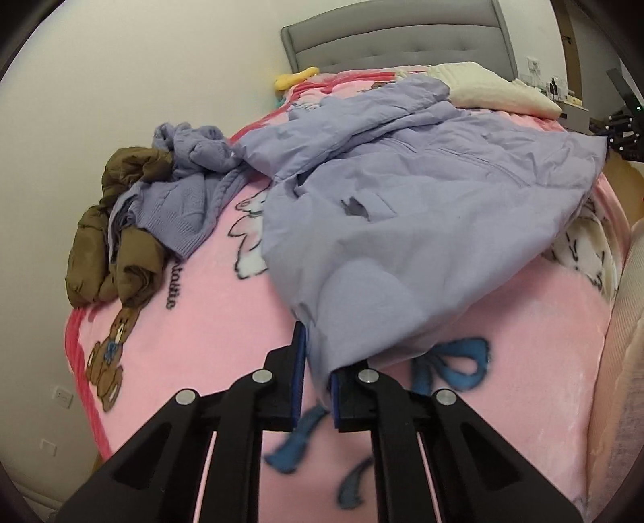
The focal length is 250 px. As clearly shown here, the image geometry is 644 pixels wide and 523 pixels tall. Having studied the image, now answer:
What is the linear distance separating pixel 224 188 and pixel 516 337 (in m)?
0.524

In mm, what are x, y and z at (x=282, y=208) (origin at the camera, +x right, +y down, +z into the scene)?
(-44, -77, 303)

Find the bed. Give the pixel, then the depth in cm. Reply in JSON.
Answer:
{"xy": [225, 322], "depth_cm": 25.8}

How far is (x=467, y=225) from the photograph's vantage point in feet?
0.453

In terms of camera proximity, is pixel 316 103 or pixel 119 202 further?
pixel 316 103

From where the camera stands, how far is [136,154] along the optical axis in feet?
1.235

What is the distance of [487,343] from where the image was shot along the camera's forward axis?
15.5cm

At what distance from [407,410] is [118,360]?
1.358 ft

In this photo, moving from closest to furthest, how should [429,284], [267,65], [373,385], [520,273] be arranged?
[373,385], [429,284], [520,273], [267,65]

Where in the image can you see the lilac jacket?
(422,209)

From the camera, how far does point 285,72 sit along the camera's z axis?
1.388m

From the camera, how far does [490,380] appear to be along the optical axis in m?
0.136

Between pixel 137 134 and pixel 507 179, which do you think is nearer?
pixel 507 179

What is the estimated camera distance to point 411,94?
0.396 metres

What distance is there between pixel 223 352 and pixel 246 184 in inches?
15.52

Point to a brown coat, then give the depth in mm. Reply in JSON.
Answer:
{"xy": [139, 260], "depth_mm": 312}

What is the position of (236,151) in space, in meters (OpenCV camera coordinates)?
(-0.173, -0.255, 0.467)

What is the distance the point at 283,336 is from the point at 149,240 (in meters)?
0.297

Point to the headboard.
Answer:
(398, 44)

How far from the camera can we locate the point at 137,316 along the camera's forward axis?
1.066ft

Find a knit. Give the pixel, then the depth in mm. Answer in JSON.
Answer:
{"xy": [189, 193], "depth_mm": 413}

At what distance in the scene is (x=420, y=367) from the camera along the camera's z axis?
163 millimetres
